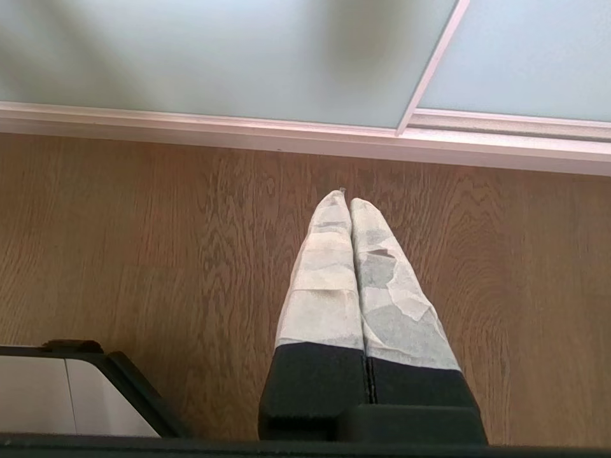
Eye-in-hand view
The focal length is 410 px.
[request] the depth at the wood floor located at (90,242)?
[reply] Roughly 0.717 metres from the viewpoint.
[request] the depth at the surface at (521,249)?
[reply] Roughly 0.732 metres from the viewpoint.
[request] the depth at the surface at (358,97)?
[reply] Roughly 0.594 metres from the viewpoint.
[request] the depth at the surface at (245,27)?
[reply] Roughly 0.469 metres from the viewpoint.
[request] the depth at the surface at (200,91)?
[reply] Roughly 0.607 metres from the viewpoint.
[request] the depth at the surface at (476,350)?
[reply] Roughly 0.696 metres from the viewpoint.
